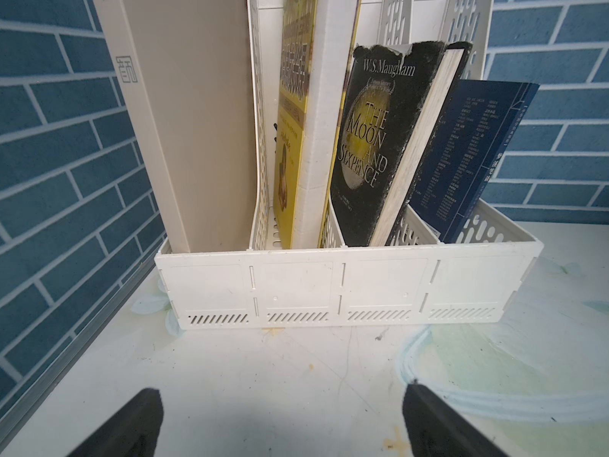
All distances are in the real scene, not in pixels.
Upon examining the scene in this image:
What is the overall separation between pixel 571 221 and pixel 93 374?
27.28 inches

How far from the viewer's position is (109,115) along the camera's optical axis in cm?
34.5

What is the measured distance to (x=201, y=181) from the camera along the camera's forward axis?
222 millimetres

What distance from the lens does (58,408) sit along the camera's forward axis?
18.7 cm

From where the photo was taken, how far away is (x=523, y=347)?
0.250 meters

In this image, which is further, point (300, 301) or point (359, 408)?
point (300, 301)

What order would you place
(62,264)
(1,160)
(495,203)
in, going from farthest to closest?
(495,203)
(62,264)
(1,160)

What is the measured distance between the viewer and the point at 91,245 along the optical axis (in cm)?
32.2

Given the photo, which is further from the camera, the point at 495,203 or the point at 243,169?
the point at 495,203

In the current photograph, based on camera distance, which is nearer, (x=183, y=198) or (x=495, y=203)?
(x=183, y=198)

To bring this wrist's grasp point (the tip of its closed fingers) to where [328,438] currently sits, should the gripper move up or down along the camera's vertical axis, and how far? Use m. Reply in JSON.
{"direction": "down", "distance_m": 0.089}

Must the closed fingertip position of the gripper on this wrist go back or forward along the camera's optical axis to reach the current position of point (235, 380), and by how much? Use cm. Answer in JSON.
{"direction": "forward", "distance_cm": 12.0}

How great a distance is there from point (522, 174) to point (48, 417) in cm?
64.2

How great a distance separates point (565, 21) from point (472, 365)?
40.1 centimetres

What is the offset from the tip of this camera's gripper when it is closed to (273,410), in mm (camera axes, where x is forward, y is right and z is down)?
(102, -17, 80)

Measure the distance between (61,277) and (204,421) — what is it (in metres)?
0.252

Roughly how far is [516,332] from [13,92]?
0.538 m

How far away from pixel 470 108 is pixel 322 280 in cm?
23.2

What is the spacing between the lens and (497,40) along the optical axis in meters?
0.363

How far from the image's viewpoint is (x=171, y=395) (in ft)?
0.652

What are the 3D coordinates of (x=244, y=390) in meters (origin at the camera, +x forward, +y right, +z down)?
(0.206, -0.051, 0.127)

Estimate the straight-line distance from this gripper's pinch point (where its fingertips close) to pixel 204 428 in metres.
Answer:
0.142

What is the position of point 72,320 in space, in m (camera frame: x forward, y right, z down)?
(0.297, -0.297, 0.109)

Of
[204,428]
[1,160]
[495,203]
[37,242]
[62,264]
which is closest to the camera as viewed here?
[204,428]

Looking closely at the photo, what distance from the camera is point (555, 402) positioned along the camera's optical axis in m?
0.211

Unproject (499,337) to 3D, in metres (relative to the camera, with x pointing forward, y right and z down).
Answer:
(0.258, 0.186, 0.098)

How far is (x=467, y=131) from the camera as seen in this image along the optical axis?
0.290m
